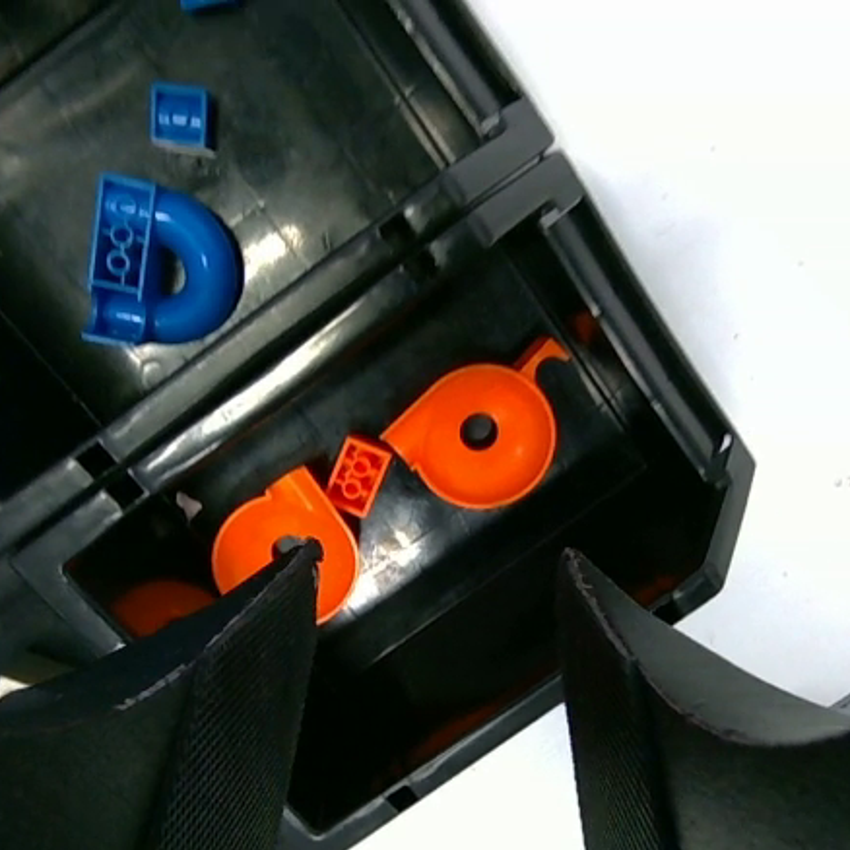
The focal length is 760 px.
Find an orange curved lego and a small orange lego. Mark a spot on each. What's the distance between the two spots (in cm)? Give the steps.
Orange curved lego: at (478, 435), depth ≈ 25.8 cm
Small orange lego: at (361, 464), depth ≈ 25.7 cm
Offset across the image ≈ 4.1 cm
Depth offset = 25.8 − 25.7 = 0.1 cm
Distance = √(offset across the image² + depth offset²) = √(4.1² + 0.1²) = 4.1 cm
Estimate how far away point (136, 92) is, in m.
0.228
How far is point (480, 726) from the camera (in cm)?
20.9
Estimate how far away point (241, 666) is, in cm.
10.3
